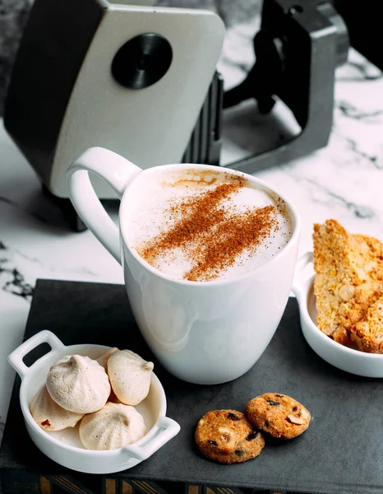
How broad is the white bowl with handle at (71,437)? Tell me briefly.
The white bowl with handle at (71,437): about 8.7 centimeters.

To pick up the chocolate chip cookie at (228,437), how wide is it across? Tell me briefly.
3.6 centimeters, roughly.

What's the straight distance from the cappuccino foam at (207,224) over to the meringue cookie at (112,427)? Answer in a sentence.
That's roughly 11.9 centimeters.

